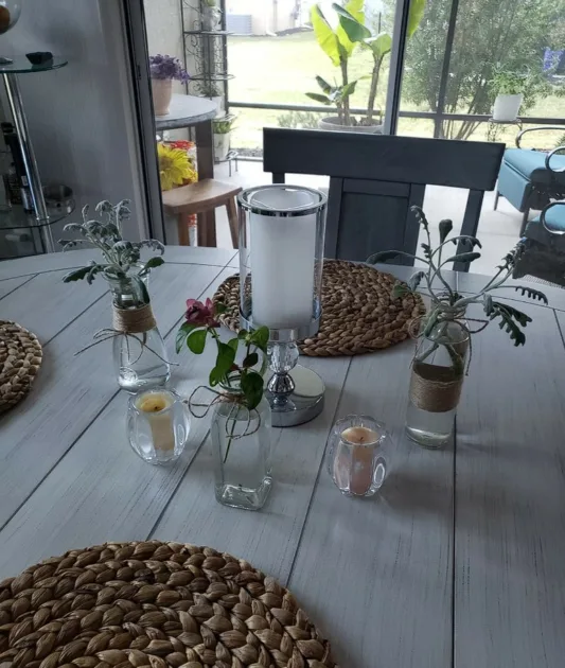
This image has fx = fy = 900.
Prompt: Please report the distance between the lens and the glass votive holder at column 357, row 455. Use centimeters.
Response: 114.2 cm

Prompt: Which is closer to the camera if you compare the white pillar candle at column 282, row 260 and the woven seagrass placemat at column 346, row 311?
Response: the white pillar candle

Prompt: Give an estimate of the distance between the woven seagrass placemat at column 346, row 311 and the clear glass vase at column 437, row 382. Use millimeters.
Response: 401 mm

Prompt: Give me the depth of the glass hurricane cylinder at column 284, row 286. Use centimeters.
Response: 120.7 cm

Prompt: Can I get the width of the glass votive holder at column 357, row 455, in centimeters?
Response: 7.1 cm

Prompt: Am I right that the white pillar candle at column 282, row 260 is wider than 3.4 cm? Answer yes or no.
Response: yes

